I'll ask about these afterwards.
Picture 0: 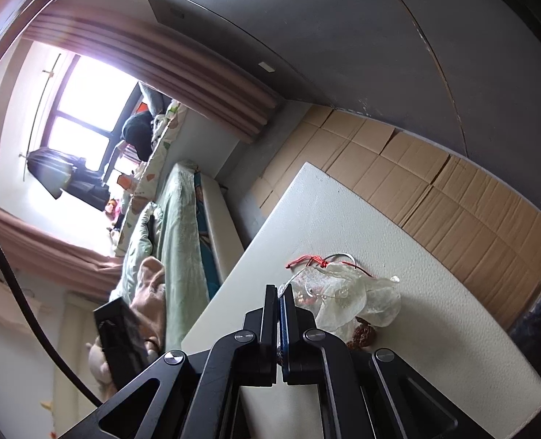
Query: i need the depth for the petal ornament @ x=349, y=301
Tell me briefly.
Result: Close to 5.0 inches.
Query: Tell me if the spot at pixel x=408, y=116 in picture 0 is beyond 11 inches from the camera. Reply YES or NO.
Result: YES
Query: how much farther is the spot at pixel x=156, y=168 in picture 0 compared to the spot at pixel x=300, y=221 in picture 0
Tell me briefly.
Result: The gap is 50.4 inches.
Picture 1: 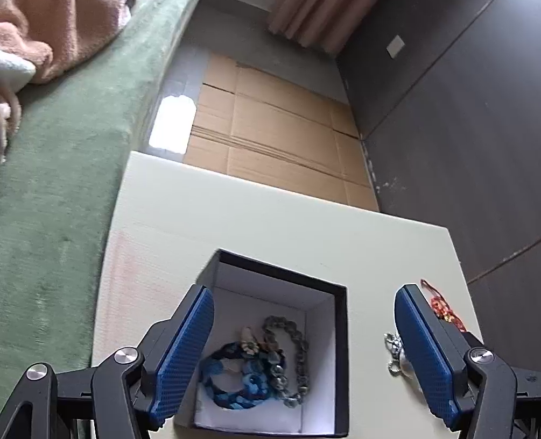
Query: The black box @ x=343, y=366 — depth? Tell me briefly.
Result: Maybe 8.2 inches.
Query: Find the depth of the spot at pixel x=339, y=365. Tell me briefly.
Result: Around 8.3 inches.
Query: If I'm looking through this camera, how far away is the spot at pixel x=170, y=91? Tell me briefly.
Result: Around 39.1 inches.
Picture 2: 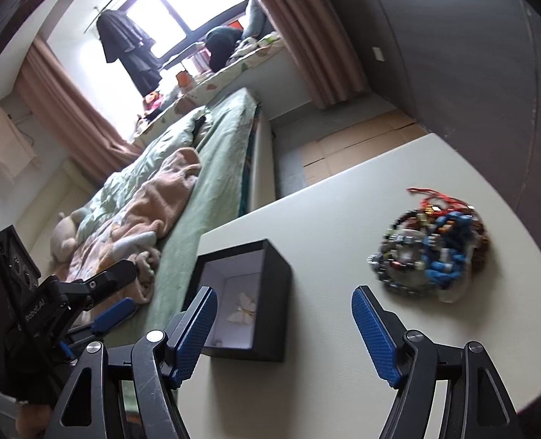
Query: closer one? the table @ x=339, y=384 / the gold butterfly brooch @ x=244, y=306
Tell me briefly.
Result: The nearer one is the table.
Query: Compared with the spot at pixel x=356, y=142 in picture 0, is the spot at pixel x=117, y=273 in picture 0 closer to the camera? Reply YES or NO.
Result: NO
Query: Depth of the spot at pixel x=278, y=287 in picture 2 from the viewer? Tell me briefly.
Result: 8.8 inches from the camera.
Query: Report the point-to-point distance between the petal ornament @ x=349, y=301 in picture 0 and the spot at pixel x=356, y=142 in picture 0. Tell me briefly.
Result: Approximately 33.6 inches.
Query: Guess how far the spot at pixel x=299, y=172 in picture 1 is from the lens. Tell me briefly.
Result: Roughly 41.2 inches from the viewpoint.
